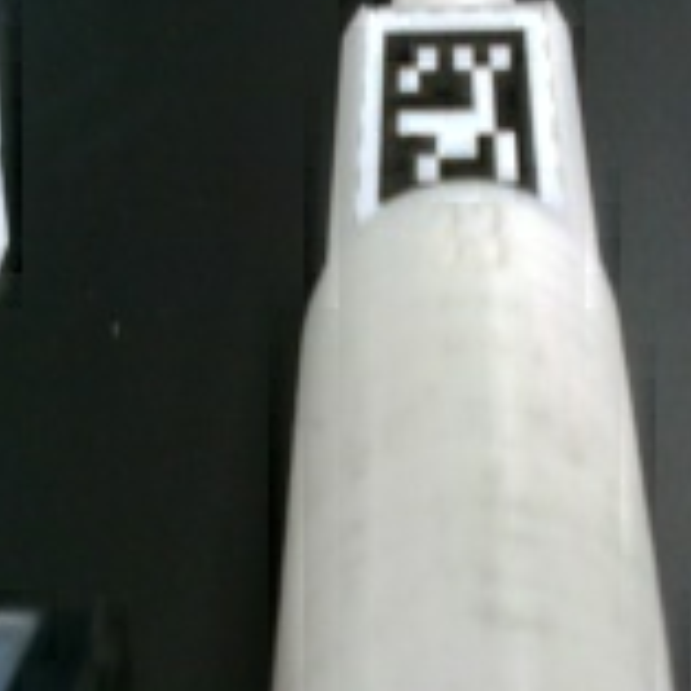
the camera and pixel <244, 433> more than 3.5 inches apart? Yes
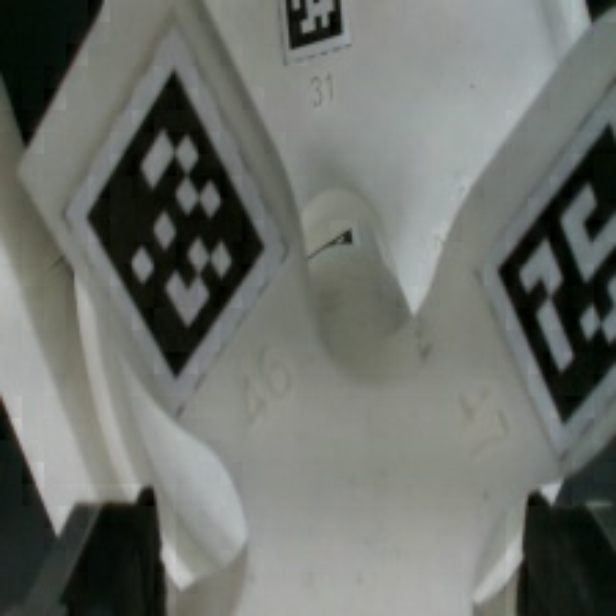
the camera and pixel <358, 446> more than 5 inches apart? No
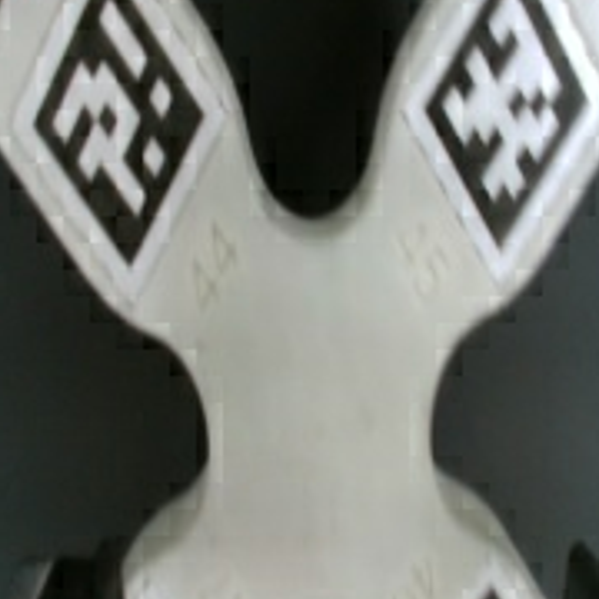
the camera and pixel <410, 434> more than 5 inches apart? No
